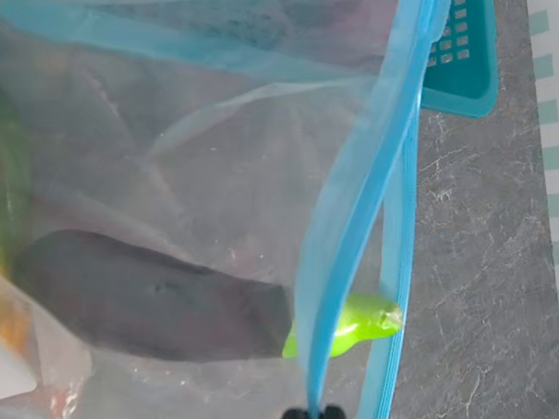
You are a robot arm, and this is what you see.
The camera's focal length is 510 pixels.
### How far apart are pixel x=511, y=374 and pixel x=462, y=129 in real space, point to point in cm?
Close to 25.1 cm.

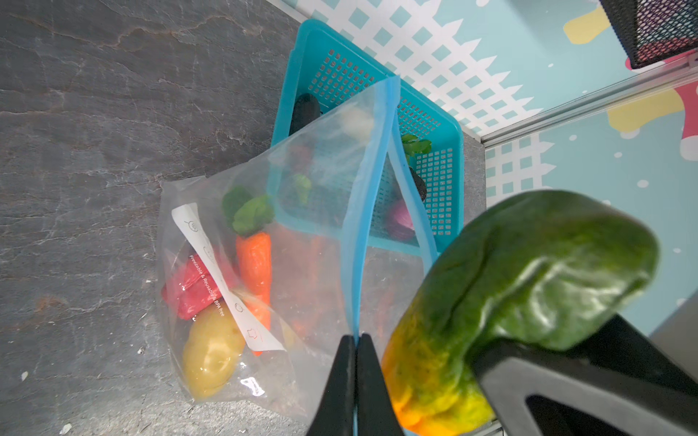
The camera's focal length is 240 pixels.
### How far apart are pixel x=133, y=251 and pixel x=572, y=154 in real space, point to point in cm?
Close to 87.6 cm.

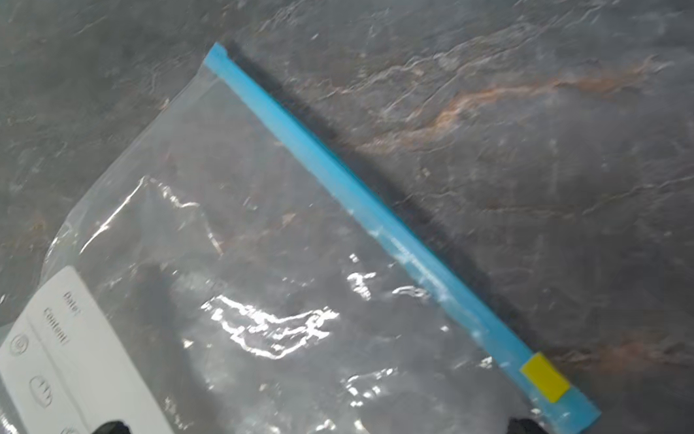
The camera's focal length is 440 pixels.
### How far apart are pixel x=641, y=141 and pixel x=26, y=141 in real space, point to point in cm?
Close to 44.3 cm.

